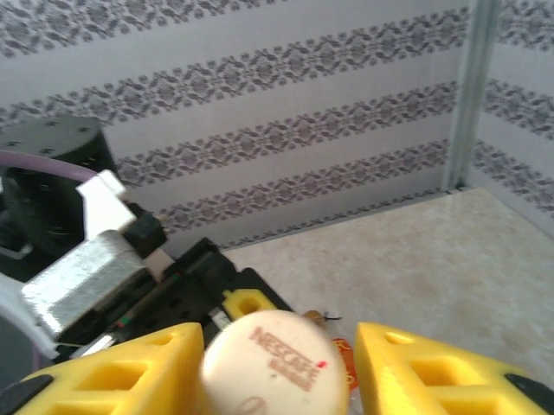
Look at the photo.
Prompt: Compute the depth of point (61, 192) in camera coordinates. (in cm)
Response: 18.7 centimetres

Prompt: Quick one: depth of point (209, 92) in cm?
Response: 61.1 centimetres

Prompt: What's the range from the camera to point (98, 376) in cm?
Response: 6.8 centimetres

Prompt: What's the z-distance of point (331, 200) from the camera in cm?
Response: 80.9 centimetres

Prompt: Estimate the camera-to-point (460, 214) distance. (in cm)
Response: 71.7 centimetres

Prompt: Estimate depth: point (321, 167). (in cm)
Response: 75.2 centimetres

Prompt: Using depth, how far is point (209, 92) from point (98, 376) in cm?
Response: 60.3 centimetres

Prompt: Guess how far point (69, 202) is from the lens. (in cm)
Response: 19.2 centimetres

